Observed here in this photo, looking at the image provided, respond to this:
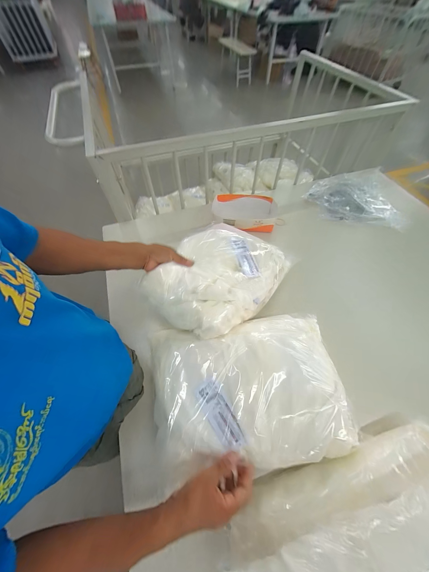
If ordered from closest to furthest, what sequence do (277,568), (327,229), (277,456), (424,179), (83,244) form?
(277,568)
(277,456)
(83,244)
(327,229)
(424,179)

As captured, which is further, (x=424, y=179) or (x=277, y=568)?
(x=424, y=179)

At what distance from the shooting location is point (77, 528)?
0.910ft

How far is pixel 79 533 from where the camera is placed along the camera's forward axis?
27.0cm

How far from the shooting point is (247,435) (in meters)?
0.371

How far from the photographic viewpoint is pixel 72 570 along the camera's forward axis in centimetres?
23.8

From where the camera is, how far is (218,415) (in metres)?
0.389

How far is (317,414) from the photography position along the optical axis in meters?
0.376

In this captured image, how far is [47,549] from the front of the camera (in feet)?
0.839

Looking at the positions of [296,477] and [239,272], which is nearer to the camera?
[296,477]

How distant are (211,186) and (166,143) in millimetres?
908

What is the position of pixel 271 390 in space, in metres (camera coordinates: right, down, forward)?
(0.109, 0.201, 0.406)

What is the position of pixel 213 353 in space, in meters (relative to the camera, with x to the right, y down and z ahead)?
(-0.003, 0.140, 0.436)

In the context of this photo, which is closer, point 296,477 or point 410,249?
point 296,477

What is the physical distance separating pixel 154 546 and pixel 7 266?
378 mm

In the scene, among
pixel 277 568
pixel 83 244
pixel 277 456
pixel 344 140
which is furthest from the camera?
pixel 344 140

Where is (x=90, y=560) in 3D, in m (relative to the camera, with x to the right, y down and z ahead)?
(-0.144, 0.319, 0.246)

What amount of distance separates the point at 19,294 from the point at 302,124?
0.852m

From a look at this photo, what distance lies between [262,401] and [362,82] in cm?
121.7

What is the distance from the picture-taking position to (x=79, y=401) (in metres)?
0.270

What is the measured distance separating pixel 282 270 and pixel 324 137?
36.89 inches

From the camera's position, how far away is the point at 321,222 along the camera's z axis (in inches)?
29.75

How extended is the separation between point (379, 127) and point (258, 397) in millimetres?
1019
